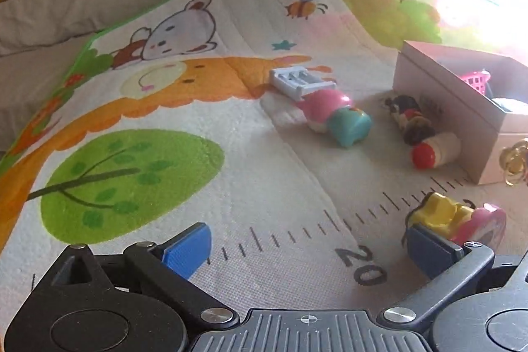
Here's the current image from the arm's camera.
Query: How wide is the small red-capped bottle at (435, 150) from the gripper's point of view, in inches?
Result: About 1 in
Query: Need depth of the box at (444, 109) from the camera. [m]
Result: About 0.28 m
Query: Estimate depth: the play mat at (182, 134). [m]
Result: About 0.27 m
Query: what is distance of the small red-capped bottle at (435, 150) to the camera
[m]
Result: About 0.24 m
